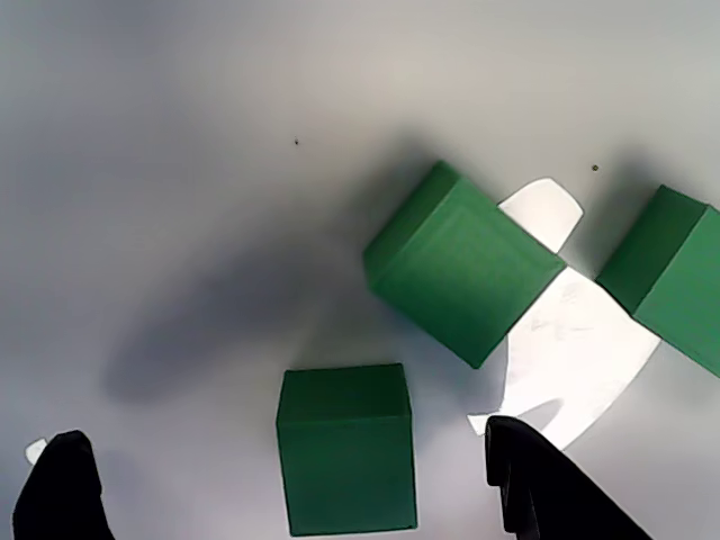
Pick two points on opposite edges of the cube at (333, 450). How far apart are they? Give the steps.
Real size ≈ 1.9 cm
Edge pixels: (280, 454), (412, 446)
Size in the image = √((412 − 280)² + (454 − 446)²) = 132 px
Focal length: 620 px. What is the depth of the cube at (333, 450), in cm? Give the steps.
Depth = focal length × real size / size in the image = 620 × 1.9 / 132 = 8.9 cm
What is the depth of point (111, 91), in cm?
8.8
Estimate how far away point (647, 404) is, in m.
0.118
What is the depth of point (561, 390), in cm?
11.4
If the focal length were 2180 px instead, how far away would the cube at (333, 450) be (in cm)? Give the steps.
Depth = focal length × real size / size in the image = 2180 × 1.9 / 132 = 31.4 cm
